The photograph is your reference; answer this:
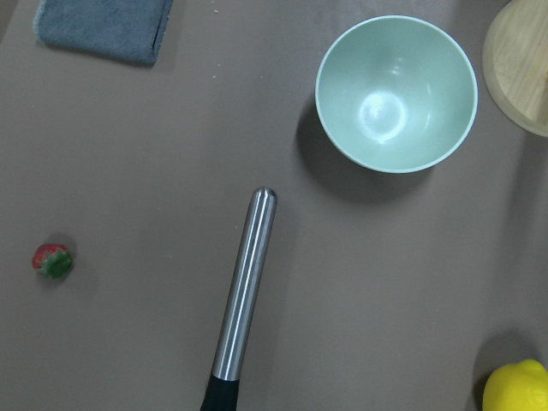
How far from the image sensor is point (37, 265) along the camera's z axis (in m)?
0.348

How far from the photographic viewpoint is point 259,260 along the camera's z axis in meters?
0.354

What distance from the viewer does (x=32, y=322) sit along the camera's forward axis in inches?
14.64

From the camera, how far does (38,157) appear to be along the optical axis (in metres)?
0.385

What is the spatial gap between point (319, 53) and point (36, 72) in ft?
0.925

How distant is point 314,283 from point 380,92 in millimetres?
191

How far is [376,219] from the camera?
37.4cm

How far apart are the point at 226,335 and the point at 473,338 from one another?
225 millimetres

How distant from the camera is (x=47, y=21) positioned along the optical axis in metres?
0.381

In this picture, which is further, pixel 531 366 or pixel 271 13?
pixel 271 13

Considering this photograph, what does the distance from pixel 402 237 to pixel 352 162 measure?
8.5 cm

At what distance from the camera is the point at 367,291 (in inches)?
14.50

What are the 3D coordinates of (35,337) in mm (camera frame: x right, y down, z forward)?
(-225, 125, 370)

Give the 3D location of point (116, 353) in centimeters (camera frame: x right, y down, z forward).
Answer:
(-14.7, 13.9, 36.8)

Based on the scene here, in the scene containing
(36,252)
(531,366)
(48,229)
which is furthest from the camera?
(48,229)

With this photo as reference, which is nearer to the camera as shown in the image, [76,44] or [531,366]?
[531,366]

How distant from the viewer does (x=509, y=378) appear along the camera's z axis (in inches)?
12.66

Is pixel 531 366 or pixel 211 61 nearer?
pixel 531 366

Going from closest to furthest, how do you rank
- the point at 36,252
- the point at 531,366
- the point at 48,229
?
the point at 531,366, the point at 36,252, the point at 48,229

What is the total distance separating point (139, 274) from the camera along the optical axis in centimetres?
37.4

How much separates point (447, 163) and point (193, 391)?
1.048 feet

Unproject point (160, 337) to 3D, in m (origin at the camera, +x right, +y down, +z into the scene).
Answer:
(-0.107, 0.124, 0.368)

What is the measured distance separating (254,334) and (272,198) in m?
0.127
